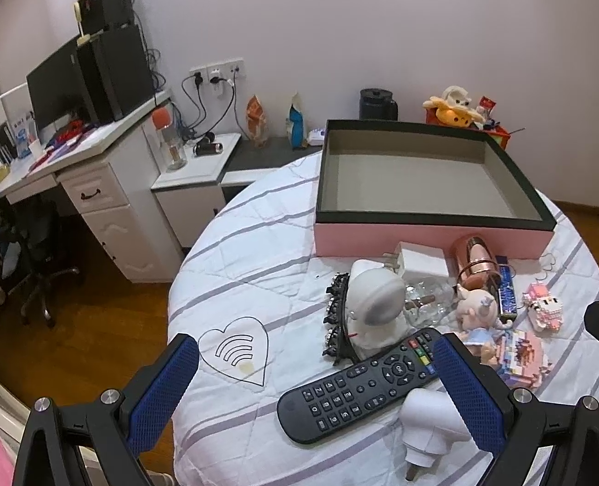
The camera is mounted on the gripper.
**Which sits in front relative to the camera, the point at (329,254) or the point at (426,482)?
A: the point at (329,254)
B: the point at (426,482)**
B

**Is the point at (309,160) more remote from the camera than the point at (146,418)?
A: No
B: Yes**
B

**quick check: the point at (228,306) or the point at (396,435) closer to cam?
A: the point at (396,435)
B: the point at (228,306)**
A

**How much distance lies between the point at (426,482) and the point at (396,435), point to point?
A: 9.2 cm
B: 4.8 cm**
B

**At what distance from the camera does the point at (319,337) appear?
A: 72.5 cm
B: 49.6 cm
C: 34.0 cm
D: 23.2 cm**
D

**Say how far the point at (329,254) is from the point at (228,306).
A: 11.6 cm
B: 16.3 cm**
A

